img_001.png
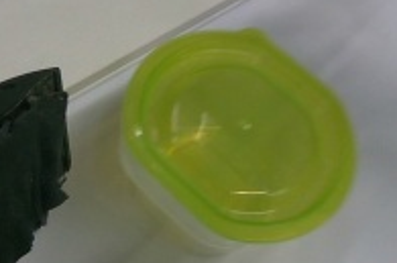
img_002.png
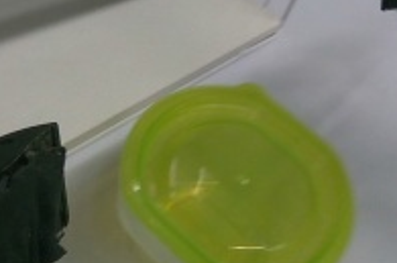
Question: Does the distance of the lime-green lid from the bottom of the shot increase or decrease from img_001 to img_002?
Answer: Decrease.

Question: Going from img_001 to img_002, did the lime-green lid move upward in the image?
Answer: No.

